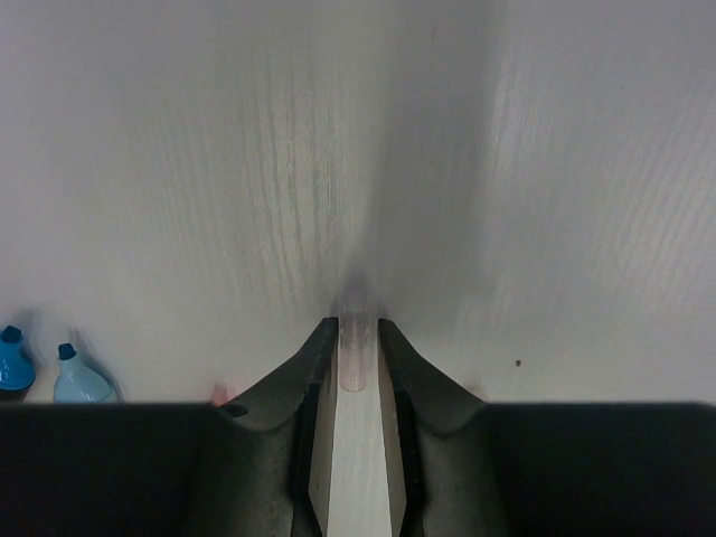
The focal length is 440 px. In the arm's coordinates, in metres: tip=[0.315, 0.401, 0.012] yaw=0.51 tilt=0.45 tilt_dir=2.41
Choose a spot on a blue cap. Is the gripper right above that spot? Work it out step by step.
Blue cap: at (65, 349)
Where the gripper would land: (358, 326)
Error right in the image ~ -0.111 m
Error up in the image ~ -0.014 m
Image right, in the arm's axes = (cos(yaw), sin(yaw)) = (cos(0.51), sin(0.51)) = (0.873, 0.488)
Image up, in the arm's axes = (-sin(yaw), cos(yaw)) = (-0.488, 0.873)
Move = error right * image right + error up * image up = -0.111 * (0.873, 0.488) + (-0.014) * (-0.488, 0.873) = (-0.090, -0.066) m
Goal = tip + move = (0.315, 0.401) + (-0.090, -0.066) = (0.225, 0.335) m
Length of the move = sqrt((-0.090)**2 + (-0.066)**2) = 0.112 m
Lined up (within 0.02 m)? 0.112 >= 0.02, so no
